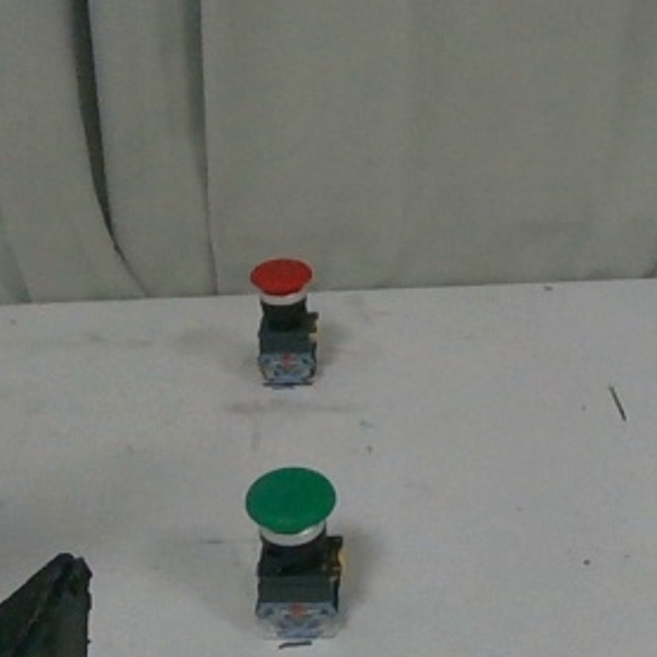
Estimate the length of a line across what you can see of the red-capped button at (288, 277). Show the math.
Physical size ≈ 3.6 cm
Opposite edges: (251, 277), (310, 277)
Apparent size = 310 − 251 = 59 px
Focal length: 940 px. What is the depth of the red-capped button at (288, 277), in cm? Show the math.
Depth = focal length × physical size / apparent size = 940 × 3.6 / 59 = 57.4 cm
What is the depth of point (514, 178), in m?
0.653
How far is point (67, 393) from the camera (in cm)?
60.2
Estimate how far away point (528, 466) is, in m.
0.530
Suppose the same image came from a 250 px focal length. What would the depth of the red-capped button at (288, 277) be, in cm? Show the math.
Depth = focal length × physical size / apparent size = 250 × 3.6 / 59 = 15.3 cm
